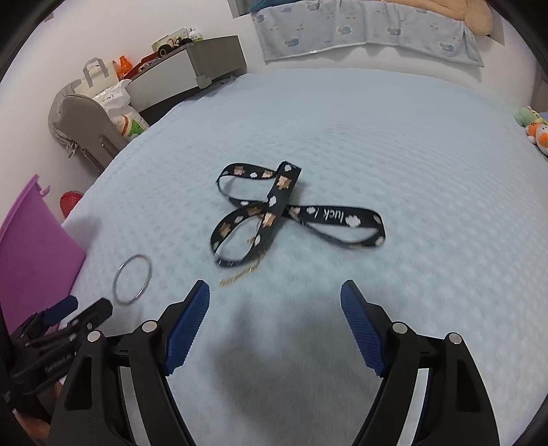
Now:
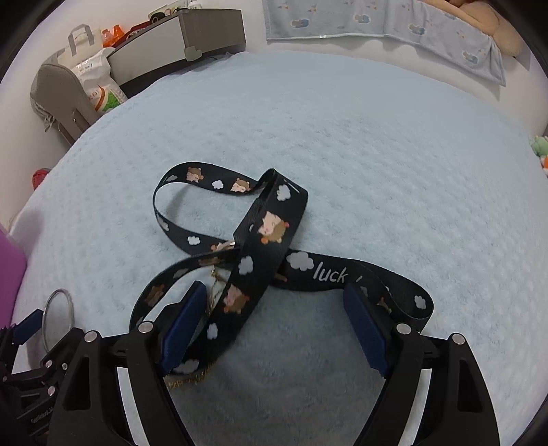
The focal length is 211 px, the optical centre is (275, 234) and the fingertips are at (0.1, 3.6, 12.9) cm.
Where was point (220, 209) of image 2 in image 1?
[257, 187]
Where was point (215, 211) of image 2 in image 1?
[254, 188]
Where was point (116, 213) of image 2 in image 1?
[181, 200]
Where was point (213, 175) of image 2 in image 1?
[250, 170]
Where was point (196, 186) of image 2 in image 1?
[240, 177]
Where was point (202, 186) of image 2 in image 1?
[244, 177]
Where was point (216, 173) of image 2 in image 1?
[252, 169]
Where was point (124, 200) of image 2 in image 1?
[185, 193]
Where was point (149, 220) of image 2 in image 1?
[211, 199]
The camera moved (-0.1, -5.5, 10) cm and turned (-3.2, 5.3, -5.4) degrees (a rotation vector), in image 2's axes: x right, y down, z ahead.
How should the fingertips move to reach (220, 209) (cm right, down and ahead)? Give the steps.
In image 1: (257, 187)
Lens distortion: small
Without the rotation = (257, 187) rotated by (3.2, -5.3, 5.4) degrees = (242, 171)
Shift in y = 171 - 209 = -38 px
Pixels from centre = 171 - 234 = -63 px
Depth = (focal length × move down - pixels from centre × move ahead) / shift = (211 × (-5.5) - (-63) × 10) / (-38) = (-1160.5 - (-630)) / (-38) = -530.5 / (-38) = 14.0 cm
Right of the camera = (x - centre x) × depth / focal length = (220 - 275) × 14.0 / 211 = -3.6 cm
Down from the camera = (y - centre y) × depth / focal length = (209 - 234) × 14.0 / 211 = -1.7 cm
Offset = (right, down, depth) - fingertips = (-3.6, -1.7, 14.0) - (0.1, 3.6, 12.9) = (-3.7, -5.3, 1.1) cm
If I closed now, would that point be between the fingertips? no
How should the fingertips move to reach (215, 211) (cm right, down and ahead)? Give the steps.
In image 1: (254, 188)
Lens distortion: small
Without the rotation = (254, 188) rotated by (3.2, -5.3, 5.4) degrees = (239, 172)
Shift in y = 172 - 211 = -39 px
Pixels from centre = 172 - 234 = -62 px
Depth = (focal length × move down - pixels from centre × move ahead) / shift = (211 × (-5.5) - (-62) × 10) / (-39) = (-1160.5 - (-620)) / (-39) = -540.5 / (-39) = 13.9 cm
Right of the camera ≈ -4.1 cm
Down from the camera ≈ -1.6 cm
Offset = (right, down, depth) - fingertips = (-4.1, -1.6, 13.9) - (0.1, 3.6, 12.9) = (-4.2, -5.2, 1.0) cm
If I closed now, would that point be between the fingertips? no
